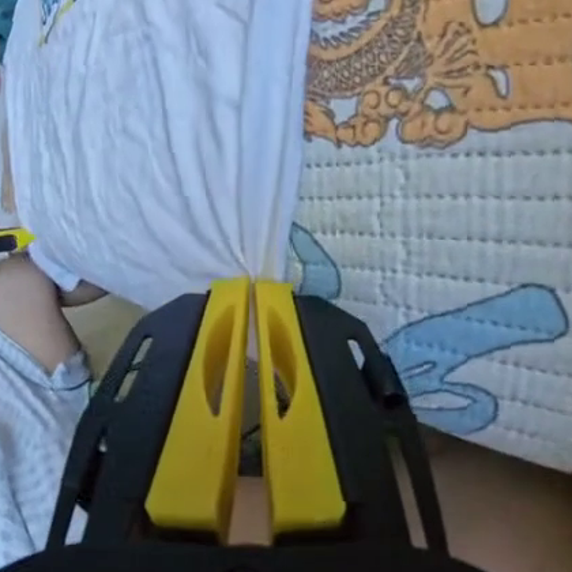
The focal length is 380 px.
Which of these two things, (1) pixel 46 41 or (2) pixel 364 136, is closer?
(2) pixel 364 136

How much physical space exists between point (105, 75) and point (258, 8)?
13.8 cm

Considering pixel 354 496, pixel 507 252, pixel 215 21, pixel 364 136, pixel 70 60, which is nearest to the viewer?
pixel 354 496

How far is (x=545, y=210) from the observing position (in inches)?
3.39

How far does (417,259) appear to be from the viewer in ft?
0.374

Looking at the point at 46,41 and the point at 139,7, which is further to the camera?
the point at 46,41

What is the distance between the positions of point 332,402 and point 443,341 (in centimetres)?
5.3

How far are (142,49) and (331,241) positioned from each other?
155 millimetres

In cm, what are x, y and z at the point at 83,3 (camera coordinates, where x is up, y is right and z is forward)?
(21.0, -14.4, 21.2)

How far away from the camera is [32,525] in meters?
0.236

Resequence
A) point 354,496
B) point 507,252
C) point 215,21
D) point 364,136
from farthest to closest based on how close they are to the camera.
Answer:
point 215,21, point 364,136, point 507,252, point 354,496

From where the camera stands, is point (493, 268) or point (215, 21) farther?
point (215, 21)

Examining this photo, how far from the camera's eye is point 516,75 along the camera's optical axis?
82 mm

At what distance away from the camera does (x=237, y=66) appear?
0.467ft

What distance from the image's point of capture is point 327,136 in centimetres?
12.5

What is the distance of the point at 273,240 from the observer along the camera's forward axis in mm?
148

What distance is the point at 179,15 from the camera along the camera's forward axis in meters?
0.155

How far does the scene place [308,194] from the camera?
0.136 m

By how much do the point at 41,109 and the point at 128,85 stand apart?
0.196 m

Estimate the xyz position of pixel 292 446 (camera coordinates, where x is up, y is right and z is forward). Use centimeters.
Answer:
(-3.1, 0.2, 7.0)

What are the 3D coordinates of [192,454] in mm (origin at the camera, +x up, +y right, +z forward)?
(-32, -17, 67)

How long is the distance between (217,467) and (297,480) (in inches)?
0.59

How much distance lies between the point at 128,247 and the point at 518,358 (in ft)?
0.742
